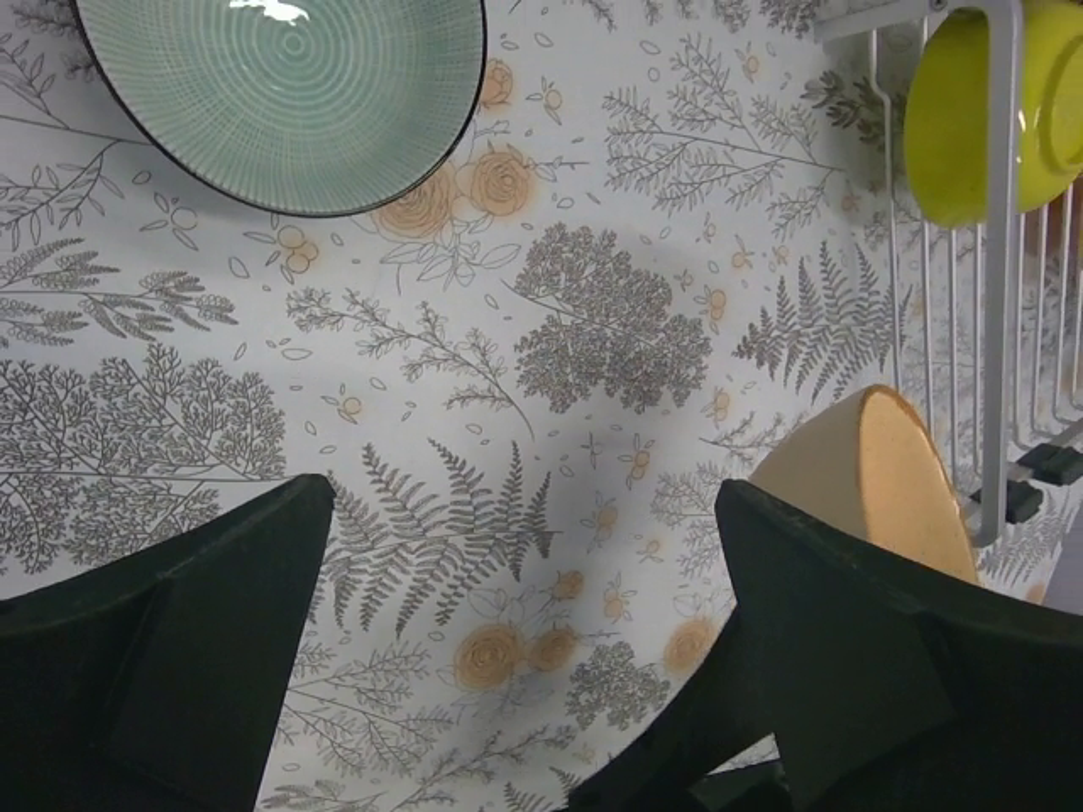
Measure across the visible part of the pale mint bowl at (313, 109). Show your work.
Actual size ~ 9.9 cm
Edge pixels: (126, 108), (472, 108)
Size in pixels = 472 - 126 = 346 px
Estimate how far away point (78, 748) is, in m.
0.07
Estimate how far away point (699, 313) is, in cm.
35.6
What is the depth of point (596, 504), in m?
0.36
